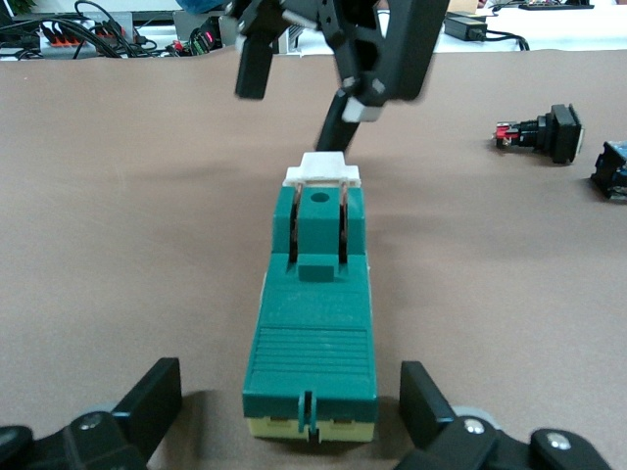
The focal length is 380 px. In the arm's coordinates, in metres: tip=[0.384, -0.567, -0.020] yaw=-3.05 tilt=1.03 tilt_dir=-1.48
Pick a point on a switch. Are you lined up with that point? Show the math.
Switch: at (318, 294)
Where the gripper would land, going straight down: (292, 382)
Error right in the image ≈ 0.011 m
Error up in the image ≈ 0.013 m
Image right, in the arm's axes = (cos(yaw), sin(yaw)) = (cos(-3.05), sin(-3.05)) = (-0.996, -0.091)
Image up, in the arm's axes = (-sin(yaw), cos(yaw)) = (0.091, -0.996)
Move = error right * image right + error up * image up = 0.011 * (-0.996, -0.091) + 0.013 * (0.091, -0.996) = (-0.010, -0.014) m
Target = tip + move = (0.384, -0.567) + (-0.010, -0.014) = (0.374, -0.581) m
Length of the move = sqrt((-0.010)^2 + (-0.014)^2) = 0.017 m
Lined up (within 0.02 m)? 0.017 < 0.02, so yes
